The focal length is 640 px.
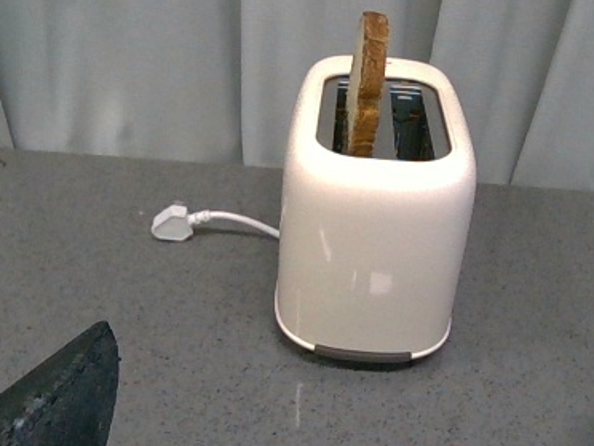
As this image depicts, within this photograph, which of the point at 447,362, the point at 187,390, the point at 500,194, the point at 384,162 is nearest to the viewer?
the point at 384,162

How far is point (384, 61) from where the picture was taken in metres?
0.391

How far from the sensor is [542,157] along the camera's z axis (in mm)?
681

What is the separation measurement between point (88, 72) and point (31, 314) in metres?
0.304

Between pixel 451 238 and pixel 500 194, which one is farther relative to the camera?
pixel 500 194

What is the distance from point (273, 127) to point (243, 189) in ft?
0.262

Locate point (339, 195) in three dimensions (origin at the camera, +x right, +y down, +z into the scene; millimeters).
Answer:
(27, -17, 398)

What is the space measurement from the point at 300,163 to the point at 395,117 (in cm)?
14.8

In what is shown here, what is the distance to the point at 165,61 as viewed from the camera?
2.252 feet

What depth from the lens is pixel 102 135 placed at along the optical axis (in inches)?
29.31

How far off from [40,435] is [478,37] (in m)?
0.625

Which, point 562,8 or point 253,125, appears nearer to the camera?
point 562,8

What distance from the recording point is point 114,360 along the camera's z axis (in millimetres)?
100

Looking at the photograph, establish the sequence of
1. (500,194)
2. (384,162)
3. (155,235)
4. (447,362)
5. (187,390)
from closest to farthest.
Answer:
(384,162) < (187,390) < (447,362) < (155,235) < (500,194)

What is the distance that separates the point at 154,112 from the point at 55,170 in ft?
0.414

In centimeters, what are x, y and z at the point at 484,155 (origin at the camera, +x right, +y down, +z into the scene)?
(20.8, -7.4, 70.1)

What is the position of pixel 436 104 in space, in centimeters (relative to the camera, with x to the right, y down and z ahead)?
(10.9, -9.2, 49.3)

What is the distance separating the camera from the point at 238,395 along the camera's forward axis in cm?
44.7

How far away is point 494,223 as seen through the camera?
648 mm

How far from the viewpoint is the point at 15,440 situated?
2.87 inches

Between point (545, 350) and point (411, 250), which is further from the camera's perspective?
point (545, 350)

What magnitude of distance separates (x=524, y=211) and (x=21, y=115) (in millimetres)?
573

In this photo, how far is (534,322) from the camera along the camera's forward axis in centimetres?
52.2
